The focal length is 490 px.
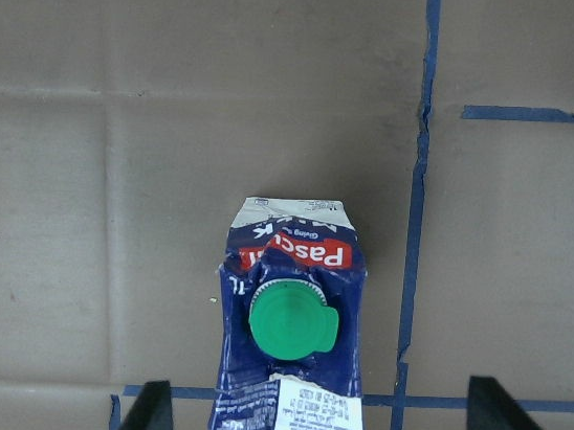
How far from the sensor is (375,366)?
398 mm

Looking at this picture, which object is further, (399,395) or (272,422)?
(399,395)

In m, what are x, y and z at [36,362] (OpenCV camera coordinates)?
(-0.207, 0.122, 0.397)

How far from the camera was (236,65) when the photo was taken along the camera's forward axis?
358 millimetres

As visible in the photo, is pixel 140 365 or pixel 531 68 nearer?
pixel 531 68

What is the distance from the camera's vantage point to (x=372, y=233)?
0.380 meters

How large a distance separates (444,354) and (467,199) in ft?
0.418

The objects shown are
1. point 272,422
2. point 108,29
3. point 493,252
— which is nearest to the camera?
point 272,422

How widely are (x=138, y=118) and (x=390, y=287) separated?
23.4 cm

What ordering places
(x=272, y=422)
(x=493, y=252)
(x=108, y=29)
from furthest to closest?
(x=493, y=252)
(x=108, y=29)
(x=272, y=422)

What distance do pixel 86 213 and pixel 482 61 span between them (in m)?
0.320

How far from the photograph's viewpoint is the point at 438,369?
399 mm

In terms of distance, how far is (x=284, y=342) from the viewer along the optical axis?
0.194 meters

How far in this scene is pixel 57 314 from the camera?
390mm

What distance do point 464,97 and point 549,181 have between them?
0.092 meters

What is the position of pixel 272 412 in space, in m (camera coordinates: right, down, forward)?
(-0.006, 0.084, 0.205)

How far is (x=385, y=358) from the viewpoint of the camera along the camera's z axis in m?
0.397

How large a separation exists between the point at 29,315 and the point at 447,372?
1.127 feet

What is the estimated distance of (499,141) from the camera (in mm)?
368

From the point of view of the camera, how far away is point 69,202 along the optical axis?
375 mm

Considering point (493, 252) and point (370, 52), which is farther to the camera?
point (493, 252)

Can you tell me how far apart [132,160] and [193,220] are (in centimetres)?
6.5

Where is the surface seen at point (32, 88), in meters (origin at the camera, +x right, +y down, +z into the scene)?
(-0.190, -0.095, 0.361)
